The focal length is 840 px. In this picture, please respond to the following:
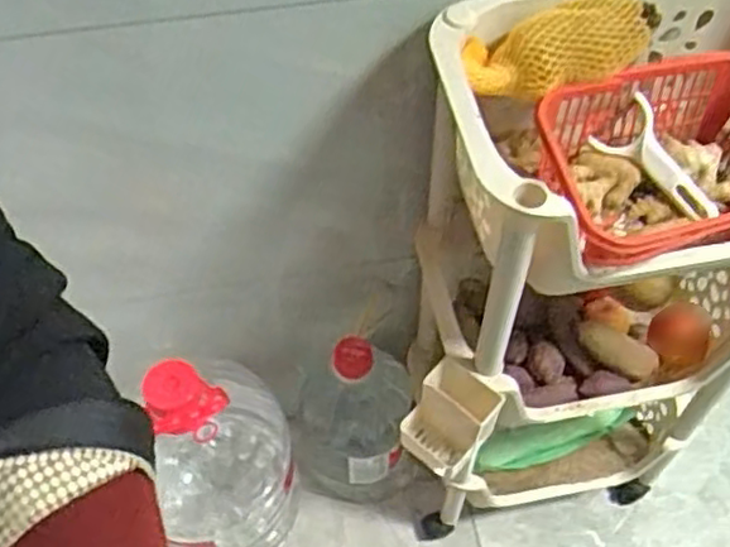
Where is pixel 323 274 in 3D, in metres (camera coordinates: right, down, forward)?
(-0.054, 0.002, 1.108)

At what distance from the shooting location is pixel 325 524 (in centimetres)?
128.1

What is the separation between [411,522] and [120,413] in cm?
102.2

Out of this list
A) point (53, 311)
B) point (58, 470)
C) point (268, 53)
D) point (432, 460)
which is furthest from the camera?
point (432, 460)

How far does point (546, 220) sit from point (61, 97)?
0.444m

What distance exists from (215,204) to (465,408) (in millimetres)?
363

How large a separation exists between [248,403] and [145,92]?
0.525 meters

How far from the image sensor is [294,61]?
799 mm

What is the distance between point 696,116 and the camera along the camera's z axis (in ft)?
2.706

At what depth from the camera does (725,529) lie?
49.36 inches

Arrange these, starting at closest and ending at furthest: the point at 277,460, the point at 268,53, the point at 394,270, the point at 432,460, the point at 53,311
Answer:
the point at 53,311, the point at 268,53, the point at 432,460, the point at 394,270, the point at 277,460

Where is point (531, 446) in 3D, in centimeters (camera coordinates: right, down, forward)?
(24.0, 25.0, 119.7)

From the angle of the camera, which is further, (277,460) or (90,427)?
(277,460)

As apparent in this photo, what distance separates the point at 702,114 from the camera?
2.704 feet

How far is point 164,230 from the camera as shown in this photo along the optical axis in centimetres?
95.8

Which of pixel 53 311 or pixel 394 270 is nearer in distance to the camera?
pixel 53 311

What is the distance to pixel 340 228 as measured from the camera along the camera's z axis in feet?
3.451

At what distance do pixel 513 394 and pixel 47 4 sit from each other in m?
0.566

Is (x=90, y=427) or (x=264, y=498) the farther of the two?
(x=264, y=498)

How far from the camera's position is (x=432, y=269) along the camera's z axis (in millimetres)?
1082

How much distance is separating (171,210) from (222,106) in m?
0.157

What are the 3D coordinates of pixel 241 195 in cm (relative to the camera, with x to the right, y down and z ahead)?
(-13.8, -8.8, 95.0)

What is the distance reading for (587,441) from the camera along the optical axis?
120.4 cm
